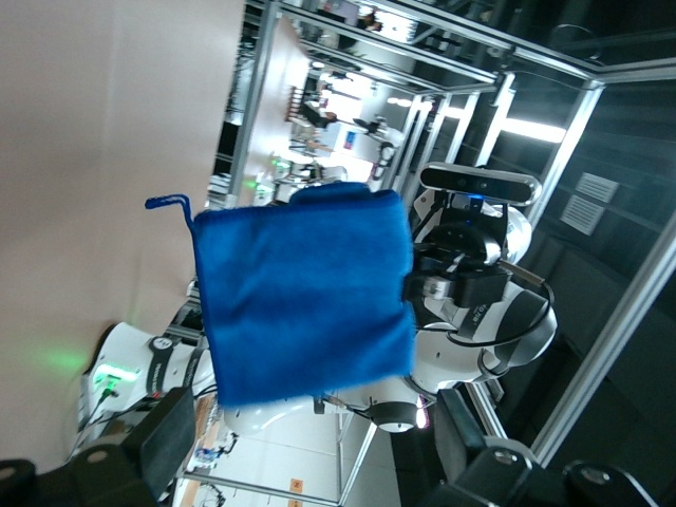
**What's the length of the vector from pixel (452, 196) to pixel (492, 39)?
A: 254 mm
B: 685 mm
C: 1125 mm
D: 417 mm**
C

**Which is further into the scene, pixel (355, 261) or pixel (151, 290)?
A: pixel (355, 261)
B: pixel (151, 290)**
B

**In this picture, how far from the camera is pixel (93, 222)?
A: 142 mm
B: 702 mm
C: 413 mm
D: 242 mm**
B

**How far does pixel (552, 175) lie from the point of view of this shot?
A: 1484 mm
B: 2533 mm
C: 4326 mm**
A

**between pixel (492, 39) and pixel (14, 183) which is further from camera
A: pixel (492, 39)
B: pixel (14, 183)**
A

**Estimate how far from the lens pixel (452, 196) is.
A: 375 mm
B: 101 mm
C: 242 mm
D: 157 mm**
A

